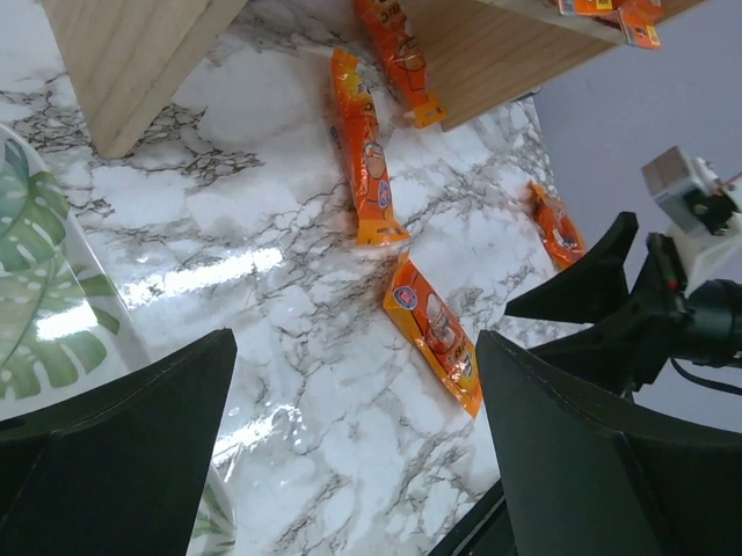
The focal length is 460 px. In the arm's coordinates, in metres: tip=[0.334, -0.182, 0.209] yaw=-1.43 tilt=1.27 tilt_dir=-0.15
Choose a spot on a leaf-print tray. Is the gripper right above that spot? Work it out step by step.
Leaf-print tray: at (71, 341)
Where the gripper would land: (157, 375)
Gap right in the picture ≈ -0.051 m
Gap up in the picture ≈ 0.016 m
Picture right, in the arm's axes = (cos(yaw), sin(yaw)) = (cos(-1.43), sin(-1.43)) = (0.140, -0.990)
Picture up, in the arm's axes = (-sin(yaw), cos(yaw)) = (0.990, 0.140)
Move = gap right × picture right + gap up × picture up = -0.051 × (0.140, -0.990) + 0.016 × (0.990, 0.140) = (0.009, 0.053) m
Goal = tip + move = (0.334, -0.182) + (0.009, 0.053) = (0.343, -0.129) m
Length of the move = √(0.009² + 0.053²) = 0.054 m
Lined up (within 0.02 m)? 0.054 ≥ 0.02, so no
